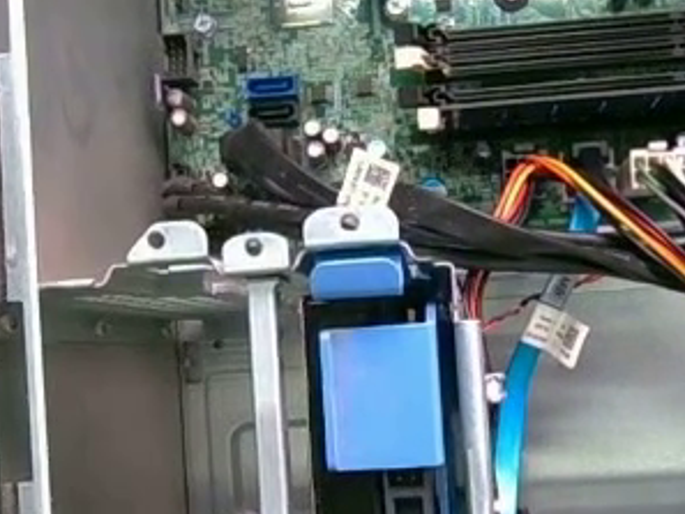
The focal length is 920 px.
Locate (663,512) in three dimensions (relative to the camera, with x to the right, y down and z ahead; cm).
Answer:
(11.1, 8.9, 30.5)

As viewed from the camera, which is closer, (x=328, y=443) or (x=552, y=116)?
(x=328, y=443)

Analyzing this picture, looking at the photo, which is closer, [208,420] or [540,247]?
[540,247]

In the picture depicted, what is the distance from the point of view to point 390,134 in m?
0.311

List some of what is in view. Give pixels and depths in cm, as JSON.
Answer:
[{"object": "blue-bracketed silver disk", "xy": [386, 462], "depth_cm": 16.3}]

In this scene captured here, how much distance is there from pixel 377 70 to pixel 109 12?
8.9cm

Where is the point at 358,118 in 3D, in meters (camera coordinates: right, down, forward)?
(0.006, -0.046, 0.313)

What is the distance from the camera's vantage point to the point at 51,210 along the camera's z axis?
0.220 m

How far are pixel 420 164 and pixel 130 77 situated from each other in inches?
3.80

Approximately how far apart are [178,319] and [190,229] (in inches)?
5.78

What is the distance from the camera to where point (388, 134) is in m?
0.311

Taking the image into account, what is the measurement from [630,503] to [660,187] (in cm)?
11.4

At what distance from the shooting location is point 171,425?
313 mm

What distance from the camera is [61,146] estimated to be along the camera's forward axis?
0.230 m

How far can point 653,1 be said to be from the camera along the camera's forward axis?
0.999 feet

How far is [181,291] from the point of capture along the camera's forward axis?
8.72 inches

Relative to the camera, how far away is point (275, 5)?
32.1 cm

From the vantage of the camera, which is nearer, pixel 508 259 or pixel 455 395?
pixel 455 395
